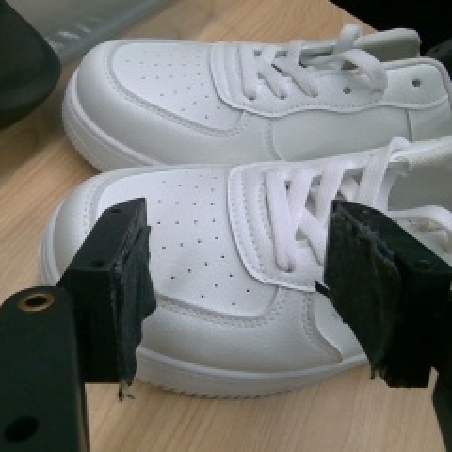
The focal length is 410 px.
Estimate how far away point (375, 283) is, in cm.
8.3
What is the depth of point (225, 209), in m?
0.17
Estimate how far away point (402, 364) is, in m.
0.08
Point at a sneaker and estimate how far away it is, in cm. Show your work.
Location: (176, 102)
Opposite edges: (62, 108), (451, 86)
Size in pixels = √((451 − 62)² + (108 − 86)²) = 390 px
Physical size ≈ 19.9 cm
Distance from the camera = focal length × physical size ÷ size in pixels = 410 × 19.9 ÷ 390 = 20.9 cm
